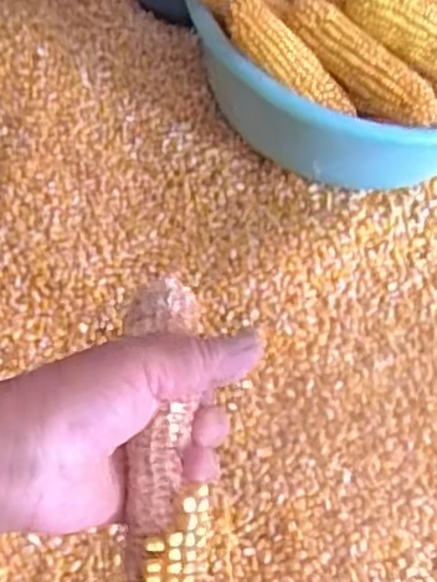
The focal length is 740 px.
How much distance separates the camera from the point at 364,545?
657 mm

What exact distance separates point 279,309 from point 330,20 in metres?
0.302

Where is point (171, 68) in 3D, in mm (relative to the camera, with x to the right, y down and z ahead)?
(-63, -286, 1013)

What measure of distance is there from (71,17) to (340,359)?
24.87 inches

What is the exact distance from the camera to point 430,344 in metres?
0.805

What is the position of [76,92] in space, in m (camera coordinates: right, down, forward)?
(-0.181, -0.245, 0.961)

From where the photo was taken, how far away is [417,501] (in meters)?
0.681

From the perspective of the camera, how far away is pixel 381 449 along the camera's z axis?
69.7 cm

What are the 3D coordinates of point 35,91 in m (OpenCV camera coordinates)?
(-0.228, -0.242, 0.942)

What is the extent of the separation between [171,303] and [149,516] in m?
0.093

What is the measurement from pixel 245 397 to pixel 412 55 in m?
0.394

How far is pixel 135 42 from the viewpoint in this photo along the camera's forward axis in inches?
40.34

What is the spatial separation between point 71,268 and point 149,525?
1.663ft

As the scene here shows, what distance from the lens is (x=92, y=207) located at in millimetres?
854

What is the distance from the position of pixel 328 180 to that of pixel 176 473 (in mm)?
626

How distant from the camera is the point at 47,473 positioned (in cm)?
27.1

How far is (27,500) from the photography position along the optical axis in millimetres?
270

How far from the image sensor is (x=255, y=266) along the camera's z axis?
2.588ft
